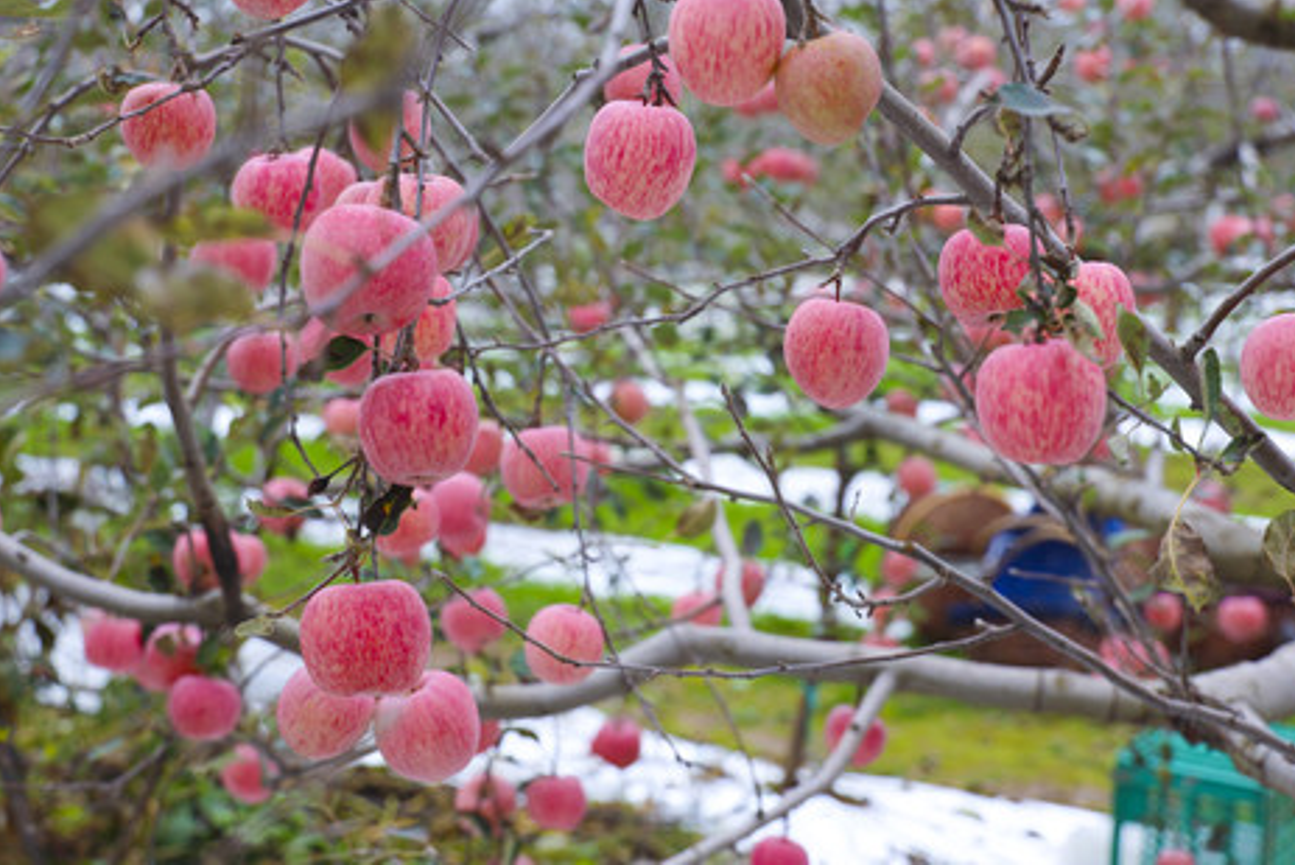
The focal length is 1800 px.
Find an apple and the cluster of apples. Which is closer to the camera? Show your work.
Apple: at (353, 264), depth: about 101.9 cm
Cluster of apples: at (723, 76), depth: about 117.3 cm
Comparison: 101.9 < 117.3
Closer: apple
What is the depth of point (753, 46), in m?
1.168
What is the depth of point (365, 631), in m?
1.259
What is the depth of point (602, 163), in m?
1.253
